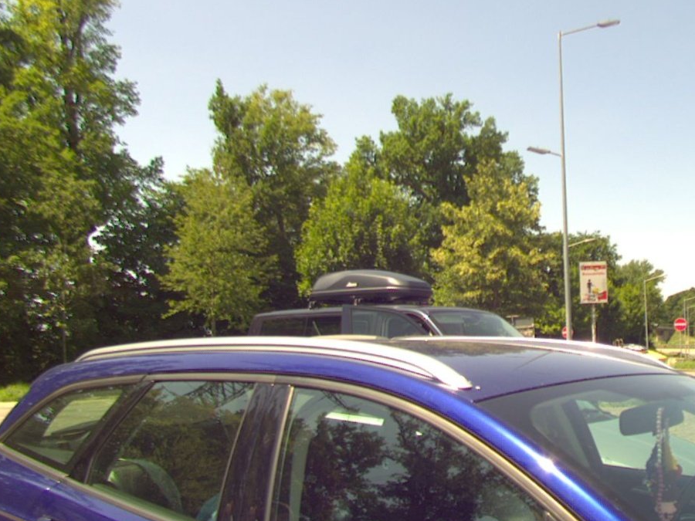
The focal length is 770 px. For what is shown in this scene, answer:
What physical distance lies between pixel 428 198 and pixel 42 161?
42.1 meters

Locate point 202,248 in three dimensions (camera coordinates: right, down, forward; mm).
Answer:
(-6037, -461, 34346)

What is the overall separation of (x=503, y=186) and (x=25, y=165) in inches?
739

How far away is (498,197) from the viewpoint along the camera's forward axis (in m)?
24.8

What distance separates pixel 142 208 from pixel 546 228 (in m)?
25.4

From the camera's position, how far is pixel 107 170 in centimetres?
3899

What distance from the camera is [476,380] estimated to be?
2.50 m

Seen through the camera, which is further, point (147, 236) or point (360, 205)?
point (147, 236)

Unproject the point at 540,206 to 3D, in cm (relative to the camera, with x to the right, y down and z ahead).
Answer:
(612, -167, 2389)

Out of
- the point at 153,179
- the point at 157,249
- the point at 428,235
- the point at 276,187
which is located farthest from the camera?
the point at 428,235

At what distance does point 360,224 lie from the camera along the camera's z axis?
35.7 meters

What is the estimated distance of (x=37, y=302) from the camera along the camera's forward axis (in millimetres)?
31911

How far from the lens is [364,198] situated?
1493 inches

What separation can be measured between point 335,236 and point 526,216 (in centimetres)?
1314

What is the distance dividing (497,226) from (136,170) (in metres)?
27.7

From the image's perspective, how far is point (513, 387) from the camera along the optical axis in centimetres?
244

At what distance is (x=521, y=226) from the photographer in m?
24.1

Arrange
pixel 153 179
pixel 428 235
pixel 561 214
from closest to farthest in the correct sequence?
1. pixel 561 214
2. pixel 153 179
3. pixel 428 235

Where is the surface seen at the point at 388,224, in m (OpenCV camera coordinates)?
(2.02, -1.58, 36.10)

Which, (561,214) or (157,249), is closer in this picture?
(561,214)

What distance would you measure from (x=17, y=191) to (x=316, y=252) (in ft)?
39.9

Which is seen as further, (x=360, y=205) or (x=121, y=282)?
(x=121, y=282)

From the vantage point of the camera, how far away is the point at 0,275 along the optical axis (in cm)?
3019
